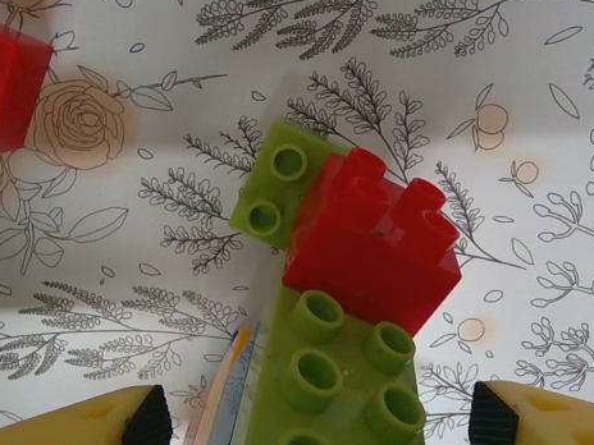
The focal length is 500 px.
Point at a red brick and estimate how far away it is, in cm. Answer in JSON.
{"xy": [373, 235], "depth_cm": 9.8}
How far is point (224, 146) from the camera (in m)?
0.15
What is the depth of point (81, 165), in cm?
14.8
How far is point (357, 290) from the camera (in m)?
0.10
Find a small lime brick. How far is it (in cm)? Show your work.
Position in the image: (273, 191)
Edges: (255, 237), (311, 132)
Size in pixels = sqrt((311 - 255)^2 + (237 - 132)^2) = 119 px
True size: about 3.1 cm
Depth = focal length * true size / size in pixels = 500 * 3.1 / 119 = 13.0 cm
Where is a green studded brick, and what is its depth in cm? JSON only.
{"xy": [329, 423], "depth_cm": 8.1}
